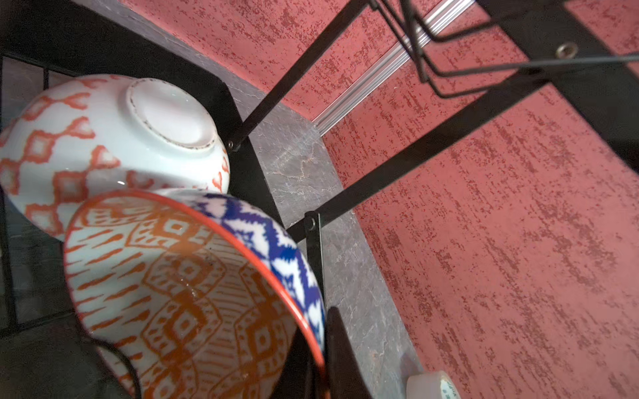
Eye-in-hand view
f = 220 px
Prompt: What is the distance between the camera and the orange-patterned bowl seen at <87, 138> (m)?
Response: Around 0.104 m.

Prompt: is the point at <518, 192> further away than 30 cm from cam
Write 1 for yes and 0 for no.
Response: 1

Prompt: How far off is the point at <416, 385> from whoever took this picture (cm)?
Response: Maybe 31.8 cm.

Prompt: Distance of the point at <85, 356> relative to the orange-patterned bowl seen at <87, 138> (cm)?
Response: About 10.4 cm.

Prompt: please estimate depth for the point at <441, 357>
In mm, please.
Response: The depth is 429 mm.

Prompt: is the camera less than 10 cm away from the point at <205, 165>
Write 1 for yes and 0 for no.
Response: 0

